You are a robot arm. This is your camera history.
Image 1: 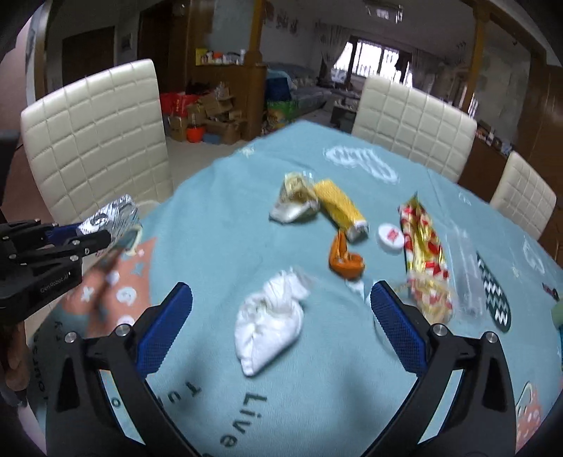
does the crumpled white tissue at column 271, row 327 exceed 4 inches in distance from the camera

Yes

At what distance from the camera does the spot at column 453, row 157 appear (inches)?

~19.5 inches

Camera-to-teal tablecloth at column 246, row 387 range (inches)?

~4.8 inches

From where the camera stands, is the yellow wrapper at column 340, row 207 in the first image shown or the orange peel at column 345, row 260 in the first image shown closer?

The orange peel

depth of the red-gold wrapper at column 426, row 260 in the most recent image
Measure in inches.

~8.7 inches

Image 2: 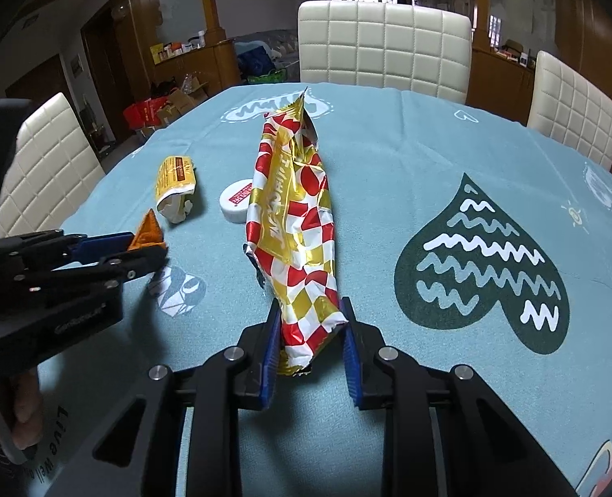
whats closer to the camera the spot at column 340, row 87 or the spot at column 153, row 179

The spot at column 153, row 179

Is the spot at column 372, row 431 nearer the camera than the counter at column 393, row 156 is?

Yes

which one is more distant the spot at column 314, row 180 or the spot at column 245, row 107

The spot at column 245, row 107

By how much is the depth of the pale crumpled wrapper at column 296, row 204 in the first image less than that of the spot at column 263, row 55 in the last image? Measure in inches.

68.3 inches

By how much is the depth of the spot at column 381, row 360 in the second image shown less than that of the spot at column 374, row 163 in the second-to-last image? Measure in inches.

13.4 inches

